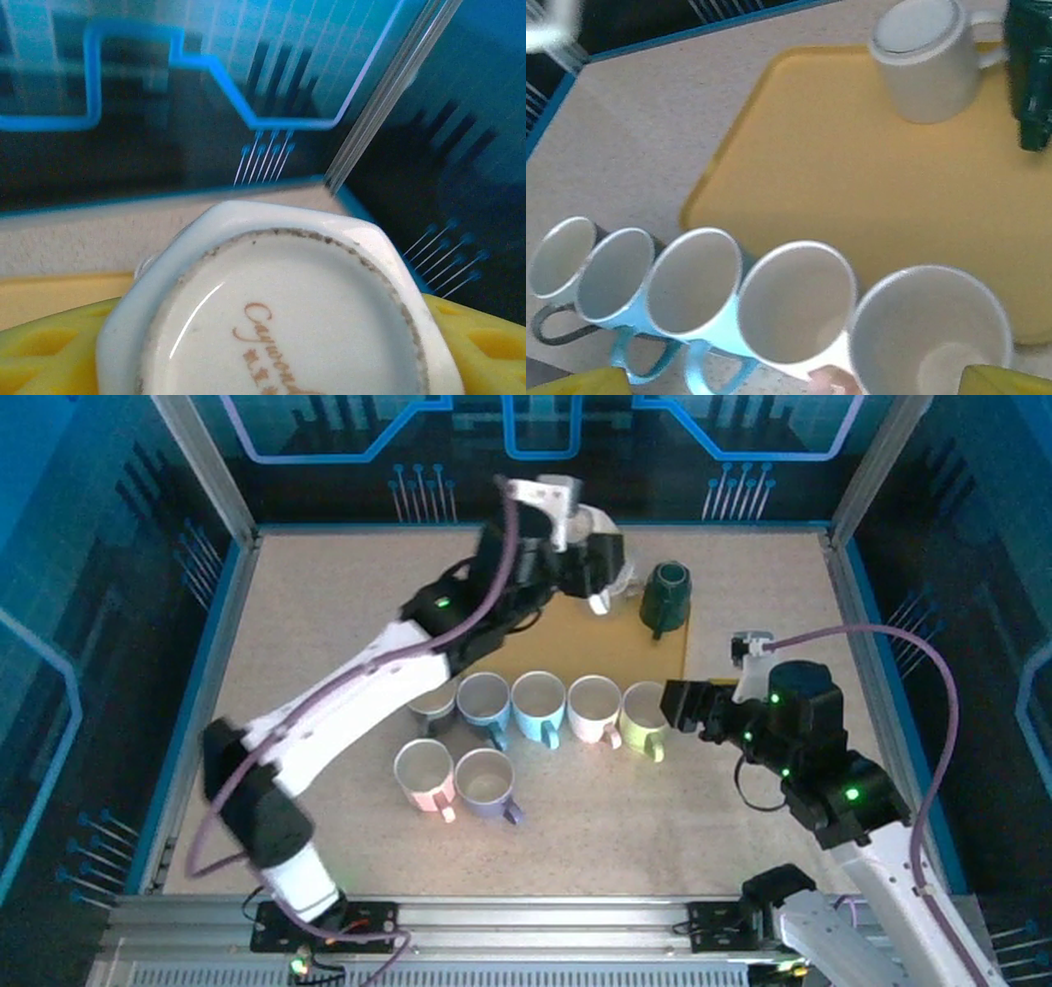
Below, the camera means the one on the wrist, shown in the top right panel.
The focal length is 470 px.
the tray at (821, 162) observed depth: 18.6 inches.
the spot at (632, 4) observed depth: 30.6 inches.
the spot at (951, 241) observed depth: 14.4 inches.
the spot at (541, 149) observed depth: 30.8 inches.
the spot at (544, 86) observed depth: 34.7 inches.
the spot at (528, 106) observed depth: 33.6 inches.
